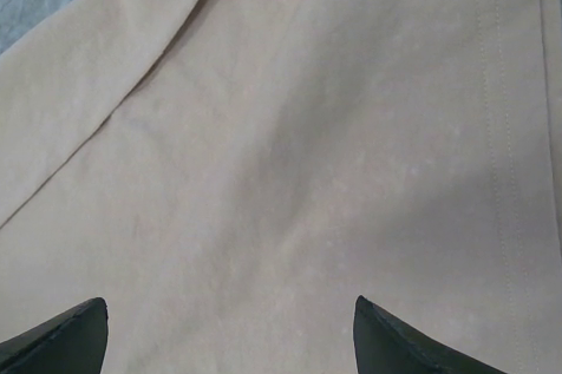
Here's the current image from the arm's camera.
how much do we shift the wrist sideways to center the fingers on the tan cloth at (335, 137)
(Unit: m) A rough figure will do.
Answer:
0.05 metres to the right
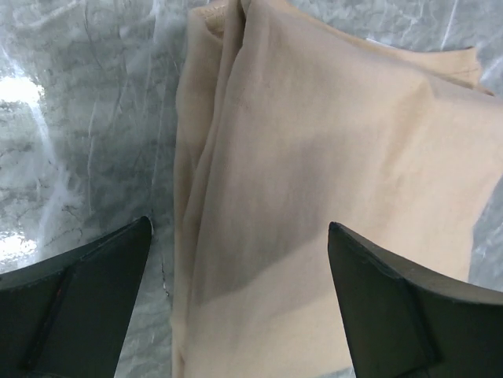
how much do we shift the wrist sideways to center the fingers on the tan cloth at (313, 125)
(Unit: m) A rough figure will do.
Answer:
0.03 metres to the right
